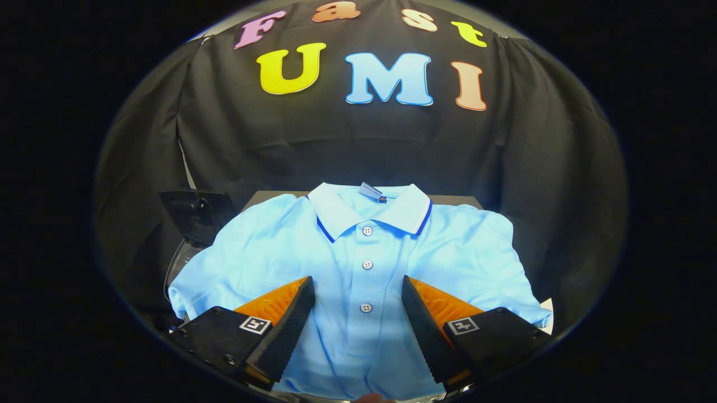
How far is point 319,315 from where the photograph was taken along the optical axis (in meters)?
0.119

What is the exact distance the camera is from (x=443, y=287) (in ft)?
0.434

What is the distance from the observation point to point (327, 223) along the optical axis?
193 millimetres

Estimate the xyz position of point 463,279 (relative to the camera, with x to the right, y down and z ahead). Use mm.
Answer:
(89, 72, 136)

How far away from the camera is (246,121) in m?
0.618

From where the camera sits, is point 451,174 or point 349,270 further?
point 451,174

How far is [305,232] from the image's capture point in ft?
0.610

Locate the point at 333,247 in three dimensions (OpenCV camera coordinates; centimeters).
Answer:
(-3.0, 4.4, 17.5)

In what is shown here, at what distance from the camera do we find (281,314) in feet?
0.266

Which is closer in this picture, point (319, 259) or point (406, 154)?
point (319, 259)

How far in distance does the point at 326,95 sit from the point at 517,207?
1.037 metres

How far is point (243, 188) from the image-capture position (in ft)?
2.595

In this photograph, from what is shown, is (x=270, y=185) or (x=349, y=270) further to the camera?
(x=270, y=185)

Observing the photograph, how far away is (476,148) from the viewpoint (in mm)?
712

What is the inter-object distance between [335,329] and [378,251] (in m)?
0.091

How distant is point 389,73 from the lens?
53.0 centimetres

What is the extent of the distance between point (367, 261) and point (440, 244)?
0.076m

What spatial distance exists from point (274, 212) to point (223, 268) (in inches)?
3.90

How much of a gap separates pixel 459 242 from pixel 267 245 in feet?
0.651

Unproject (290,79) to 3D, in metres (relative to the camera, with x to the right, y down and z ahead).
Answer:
(-0.316, -0.644, 0.545)

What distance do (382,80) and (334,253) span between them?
755 millimetres

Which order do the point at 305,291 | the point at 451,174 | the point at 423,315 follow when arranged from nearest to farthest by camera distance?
the point at 423,315 < the point at 305,291 < the point at 451,174

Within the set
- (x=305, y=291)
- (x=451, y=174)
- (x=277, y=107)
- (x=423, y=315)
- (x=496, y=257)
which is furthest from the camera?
(x=451, y=174)
